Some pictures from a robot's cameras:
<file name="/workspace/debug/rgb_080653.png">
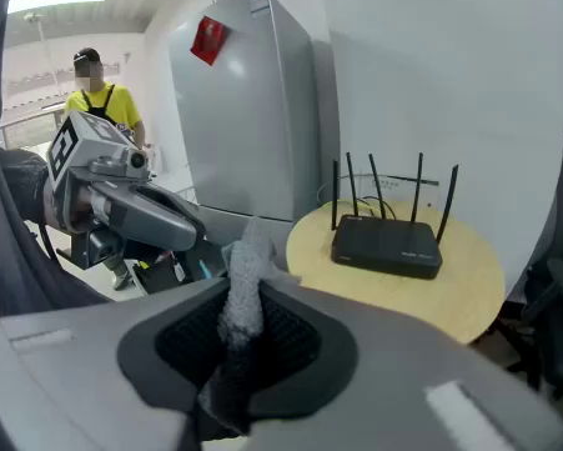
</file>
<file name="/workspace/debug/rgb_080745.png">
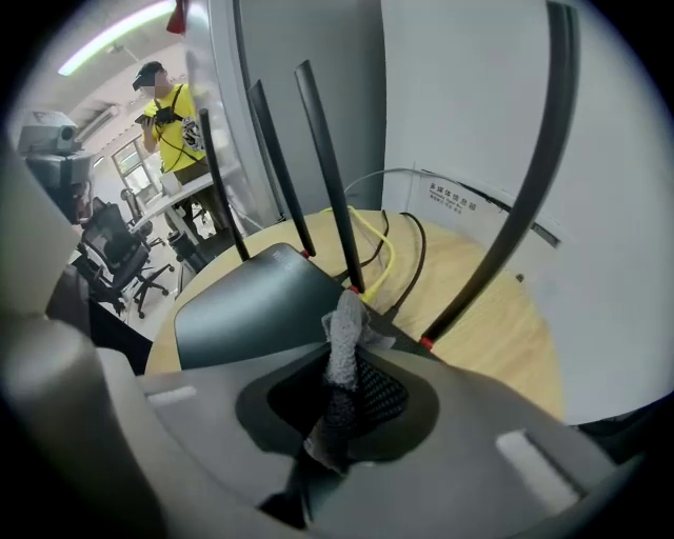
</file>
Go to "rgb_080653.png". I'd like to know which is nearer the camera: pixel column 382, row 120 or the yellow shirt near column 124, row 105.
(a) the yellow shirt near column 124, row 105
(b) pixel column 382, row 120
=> (b)
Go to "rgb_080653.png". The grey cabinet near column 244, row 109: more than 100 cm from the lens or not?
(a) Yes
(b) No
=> (b)
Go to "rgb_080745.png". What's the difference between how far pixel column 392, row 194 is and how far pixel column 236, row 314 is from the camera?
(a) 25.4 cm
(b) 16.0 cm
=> (a)
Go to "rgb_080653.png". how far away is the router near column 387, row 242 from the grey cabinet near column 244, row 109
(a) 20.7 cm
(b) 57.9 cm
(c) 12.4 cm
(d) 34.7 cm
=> (b)
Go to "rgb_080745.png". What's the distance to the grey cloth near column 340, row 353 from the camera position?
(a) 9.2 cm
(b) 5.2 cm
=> (a)
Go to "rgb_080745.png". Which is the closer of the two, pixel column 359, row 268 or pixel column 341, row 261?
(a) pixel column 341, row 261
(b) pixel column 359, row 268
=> (b)
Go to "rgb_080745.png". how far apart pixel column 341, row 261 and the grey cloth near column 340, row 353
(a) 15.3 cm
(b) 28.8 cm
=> (a)
